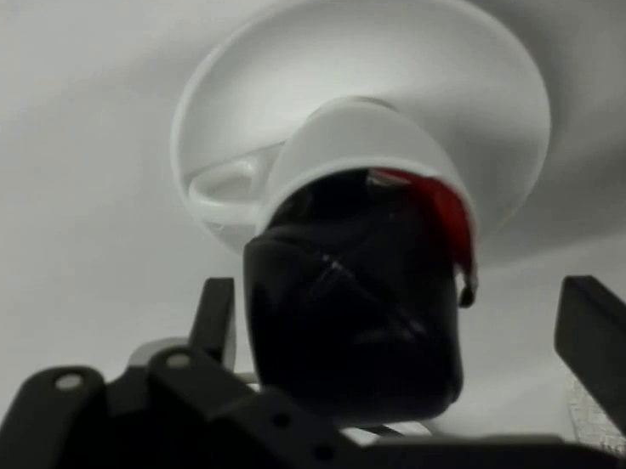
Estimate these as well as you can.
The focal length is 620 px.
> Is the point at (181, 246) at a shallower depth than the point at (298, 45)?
no
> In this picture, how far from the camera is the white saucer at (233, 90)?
approx. 7.4 inches
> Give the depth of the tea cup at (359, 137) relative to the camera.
approx. 6.5 inches
